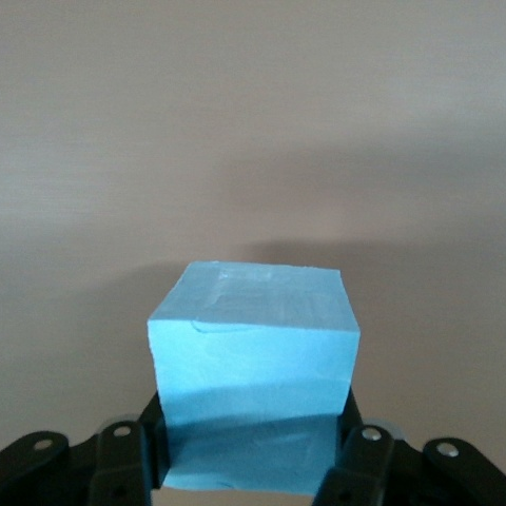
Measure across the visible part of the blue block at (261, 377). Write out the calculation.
Physical size ≈ 5.5 cm
Opposite edges: (156, 373), (350, 381)
Size in the image = sqrt((350 - 156)^2 + (381 - 373)^2) = 194 px
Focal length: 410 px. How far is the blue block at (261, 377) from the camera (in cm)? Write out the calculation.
Depth = focal length * physical size / size in the image = 410 * 5.5 / 194 = 11.6 cm
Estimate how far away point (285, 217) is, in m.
0.224
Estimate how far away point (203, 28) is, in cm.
20.1
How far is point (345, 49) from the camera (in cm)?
21.1
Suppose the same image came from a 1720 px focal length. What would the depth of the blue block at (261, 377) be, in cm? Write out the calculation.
Depth = focal length * physical size / size in the image = 1720 * 5.5 / 194 = 48.8 cm
